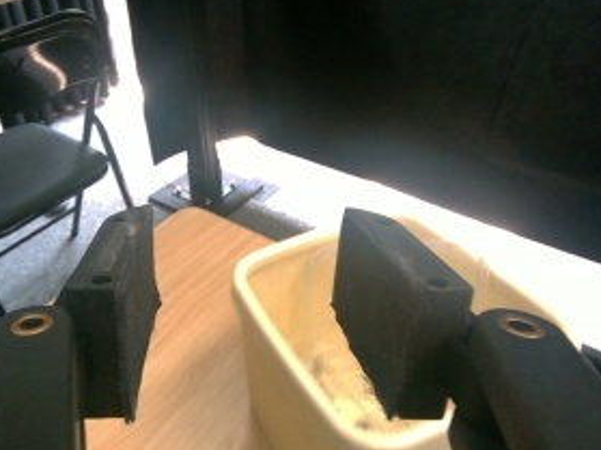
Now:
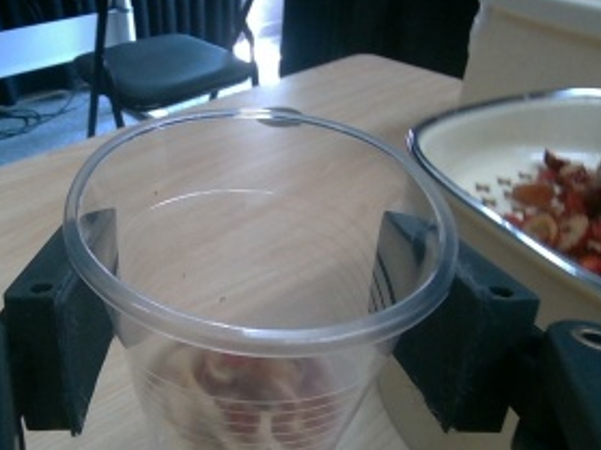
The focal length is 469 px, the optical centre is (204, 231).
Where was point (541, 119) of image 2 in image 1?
out of view
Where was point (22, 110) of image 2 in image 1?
out of view
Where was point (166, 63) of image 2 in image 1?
[14, 173]
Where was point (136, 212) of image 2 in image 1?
out of view
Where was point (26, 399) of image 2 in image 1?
on the gripper
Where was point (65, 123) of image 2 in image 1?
out of view
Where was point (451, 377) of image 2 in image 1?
on the gripper
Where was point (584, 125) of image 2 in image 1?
out of view
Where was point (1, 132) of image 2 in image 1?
out of view
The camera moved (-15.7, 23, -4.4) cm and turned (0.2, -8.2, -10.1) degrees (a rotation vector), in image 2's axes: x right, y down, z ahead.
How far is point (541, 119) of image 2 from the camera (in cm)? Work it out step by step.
Same point in image 1: out of view, so can't triangulate
Estimated depth: about 21.4 cm
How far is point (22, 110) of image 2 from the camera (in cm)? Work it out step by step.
Same point in image 1: out of view, so can't triangulate
Estimated depth: about 203.4 cm
